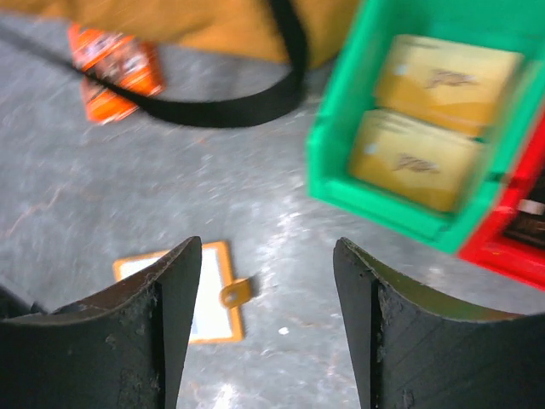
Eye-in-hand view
Which direction, right or left, would you tug the green bin located at (504, 25) to get it farther from the middle of the image?
Options: left | right
right
If you covered the half of the photo that does show the orange packet located at (123, 60), which half would stay visible, right or left?
Options: left | right
right
Of the two sideways gaps around the green bin located at (504, 25), is the gap to the left border the smaller one?
Options: yes | no
no
Bucketing x into two bins where bin 0 is the right half, which does the orange packet located at (123, 60) fall in, column 1 or column 0?
Options: column 1 | column 0
column 1
